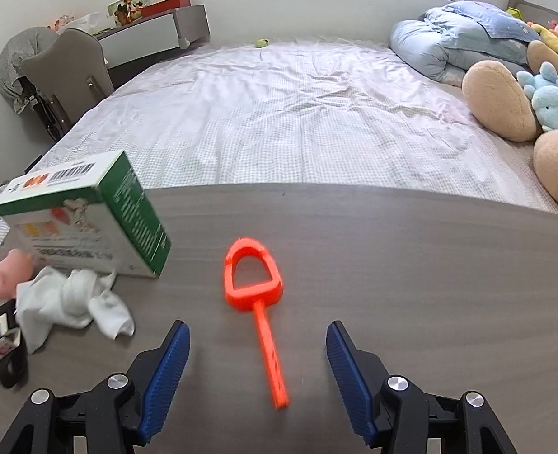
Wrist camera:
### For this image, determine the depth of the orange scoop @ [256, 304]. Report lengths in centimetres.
13.9

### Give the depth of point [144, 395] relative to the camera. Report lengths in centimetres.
6.3

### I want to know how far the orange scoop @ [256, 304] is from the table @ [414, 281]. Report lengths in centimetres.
9.5

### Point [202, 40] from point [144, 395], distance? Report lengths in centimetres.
168.2

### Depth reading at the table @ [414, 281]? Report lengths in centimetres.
15.1

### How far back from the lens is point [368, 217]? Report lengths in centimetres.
18.7

